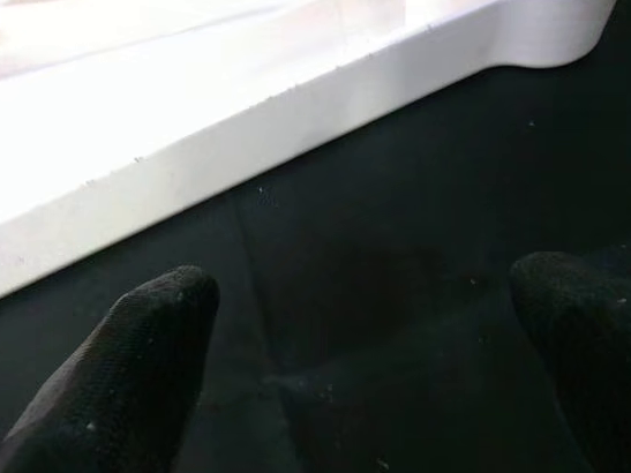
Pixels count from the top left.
Checking: how far is the spot at pixel x=347, y=318 from my camera right now, in mm? No need to be exact. Leave out the unit.
166
Quick one: depth of the spot at pixel x=247, y=117, in mm? No need to be exact. Leave out the unit.
184
how far away is the spot at pixel x=305, y=316 from the camera in this shot
Answer in mm. No need to be exact. Leave out the unit.
170
